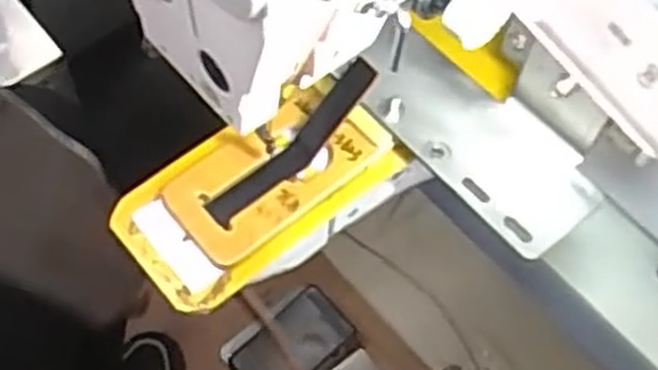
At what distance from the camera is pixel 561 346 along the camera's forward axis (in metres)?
1.157

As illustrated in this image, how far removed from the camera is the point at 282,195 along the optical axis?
15.58 inches

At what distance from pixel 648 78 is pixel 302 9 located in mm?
96

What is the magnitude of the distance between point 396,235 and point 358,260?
67mm

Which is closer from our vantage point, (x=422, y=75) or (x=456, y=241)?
(x=422, y=75)

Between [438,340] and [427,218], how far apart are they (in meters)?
0.170

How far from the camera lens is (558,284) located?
1.709 ft

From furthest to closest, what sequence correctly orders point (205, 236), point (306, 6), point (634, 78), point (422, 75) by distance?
point (422, 75)
point (205, 236)
point (306, 6)
point (634, 78)

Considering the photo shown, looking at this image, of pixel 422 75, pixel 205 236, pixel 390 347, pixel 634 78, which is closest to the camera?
pixel 634 78

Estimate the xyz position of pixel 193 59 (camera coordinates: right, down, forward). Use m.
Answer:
(-0.050, -0.046, 0.311)

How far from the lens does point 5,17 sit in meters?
0.899

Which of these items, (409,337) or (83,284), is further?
(409,337)

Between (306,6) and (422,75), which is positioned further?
(422,75)

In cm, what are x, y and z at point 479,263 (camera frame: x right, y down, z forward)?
(20.7, 10.9, 120.8)

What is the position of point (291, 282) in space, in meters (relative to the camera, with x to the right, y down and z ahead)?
(-0.049, 0.128, 1.120)

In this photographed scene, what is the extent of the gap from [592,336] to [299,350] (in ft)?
2.057

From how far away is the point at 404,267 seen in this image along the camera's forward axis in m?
1.225

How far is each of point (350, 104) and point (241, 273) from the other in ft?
0.309

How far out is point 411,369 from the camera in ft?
3.786

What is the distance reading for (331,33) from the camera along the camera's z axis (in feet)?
0.981

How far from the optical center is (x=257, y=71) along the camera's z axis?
273 mm

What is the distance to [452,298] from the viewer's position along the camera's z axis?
1208mm

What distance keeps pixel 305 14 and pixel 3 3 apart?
75.0 cm
